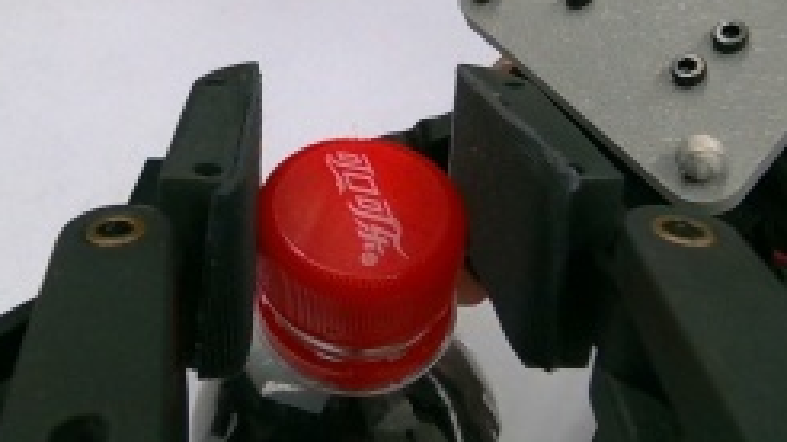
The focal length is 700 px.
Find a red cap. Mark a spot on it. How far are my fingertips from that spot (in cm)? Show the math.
Where the fingertips would meet: at (372, 131), depth: about 11.2 cm
Red cap: at (359, 229), depth: about 9.1 cm
Ahead = object depth - fingertip depth = 9.1 - 11.2 = -2.1 cm
Right of the fingertips: about -0.3 cm
Down from the fingertips: about 1.3 cm
Distance = sqrt(ahead^2 + right^2 + down^2) = sqrt((-2.1)^2 + (-0.3)^2 + 1.3^2) = 2.5 cm
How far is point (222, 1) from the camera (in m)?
0.497
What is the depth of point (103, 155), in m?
0.390
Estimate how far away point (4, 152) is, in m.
0.388
